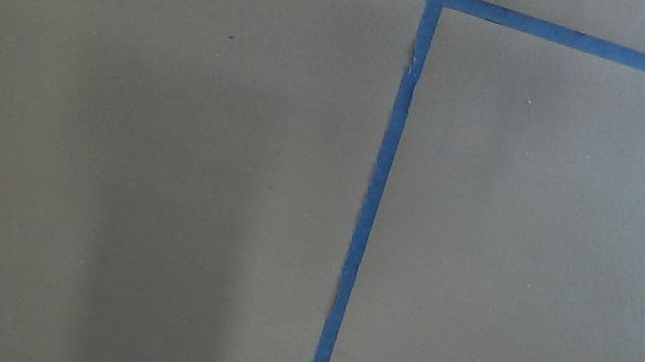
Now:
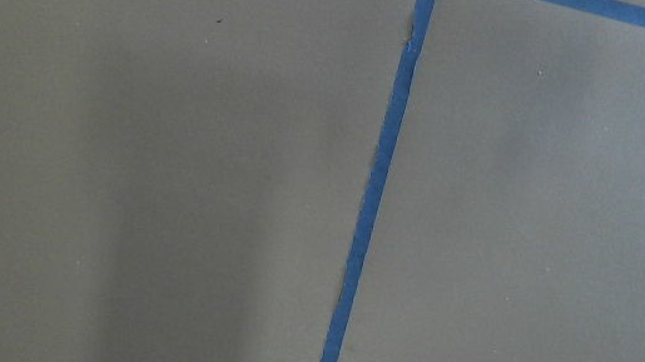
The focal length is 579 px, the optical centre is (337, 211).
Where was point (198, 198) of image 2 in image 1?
[202, 204]
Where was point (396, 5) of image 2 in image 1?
[399, 32]
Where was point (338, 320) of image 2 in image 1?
[331, 326]
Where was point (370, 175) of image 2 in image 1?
[367, 190]
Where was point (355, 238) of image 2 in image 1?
[350, 249]
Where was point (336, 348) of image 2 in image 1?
[327, 353]
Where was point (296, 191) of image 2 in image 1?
[296, 201]
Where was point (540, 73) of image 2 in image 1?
[529, 102]
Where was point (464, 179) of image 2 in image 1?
[455, 197]
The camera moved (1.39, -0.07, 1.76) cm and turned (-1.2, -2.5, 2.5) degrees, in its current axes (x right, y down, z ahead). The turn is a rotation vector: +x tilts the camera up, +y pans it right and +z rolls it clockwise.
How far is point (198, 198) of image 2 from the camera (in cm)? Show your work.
Match in image 1: (202, 204)
Lens distortion: small
Without the rotation = (202, 204) rotated by (1.2, 2.5, -2.5) degrees = (228, 197)
Parallax in x = 228 - 198 = 30 px
Pixels from centre = 228 - 337 = -109 px
Depth = (focal length × move right - pixels from centre × move ahead) / parallax = (579 × 1.39 - (-109) × 1.76) / 30 = (804.81 - (-191.84)) / 30 = 996.65 / 30 = 33.2 cm
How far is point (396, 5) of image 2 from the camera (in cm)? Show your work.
Match in image 1: (399, 32)
Lens distortion: small
Without the rotation = (399, 32) rotated by (1.2, 2.5, -2.5) degrees = (417, 14)
Parallax in x = 417 - 396 = 21 px
Pixels from centre = 417 - 337 = 80 px
Depth = (focal length × move right - pixels from centre × move ahead) / parallax = (579 × 1.39 - 80 × 1.76) / 21 = (804.81 - 140.8) / 21 = 664.01 / 21 = 31.6 cm
